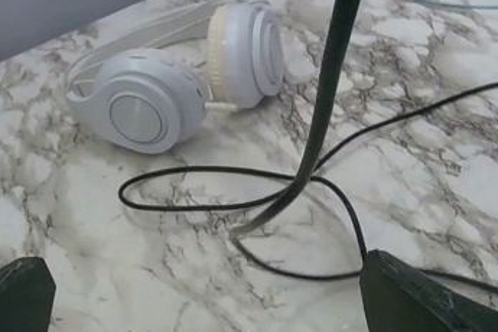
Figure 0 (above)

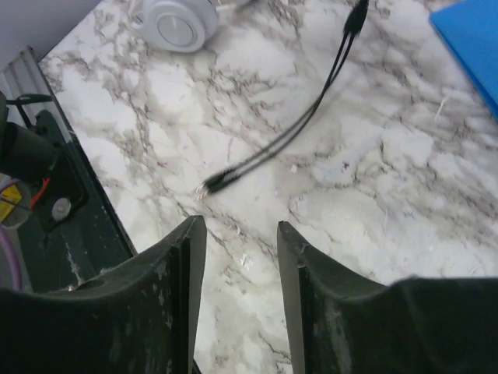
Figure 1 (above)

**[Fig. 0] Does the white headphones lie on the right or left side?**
left

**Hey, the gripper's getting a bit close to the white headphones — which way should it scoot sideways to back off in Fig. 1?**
right

